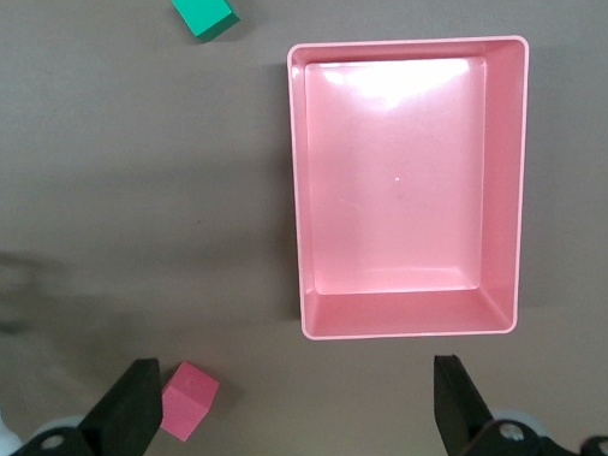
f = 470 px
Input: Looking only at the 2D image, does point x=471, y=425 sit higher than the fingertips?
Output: No.
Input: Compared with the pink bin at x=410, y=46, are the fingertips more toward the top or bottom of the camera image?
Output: Bottom.
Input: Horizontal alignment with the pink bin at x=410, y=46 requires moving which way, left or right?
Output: Right.
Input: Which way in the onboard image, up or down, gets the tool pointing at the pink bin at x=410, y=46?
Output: Up.
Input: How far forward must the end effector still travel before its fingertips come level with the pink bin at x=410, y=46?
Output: Around 33.2 centimeters.
